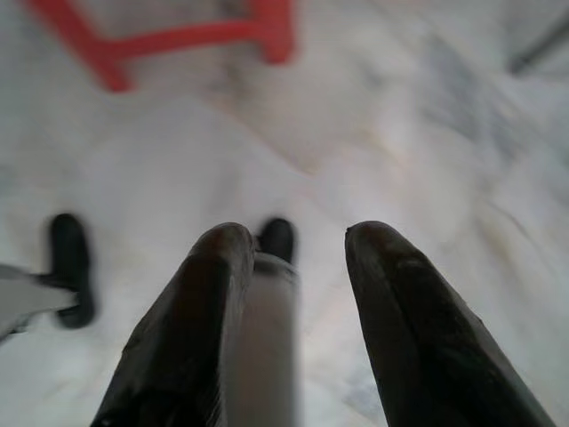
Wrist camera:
farther one between the spot at <377, 256> and the spot at <370, 160>: the spot at <370, 160>
more distant: the spot at <42, 269> or the spot at <388, 258>: the spot at <42, 269>
the spot at <87, 294> depth value: 608 mm
depth reading for the spot at <52, 272>: 587 mm
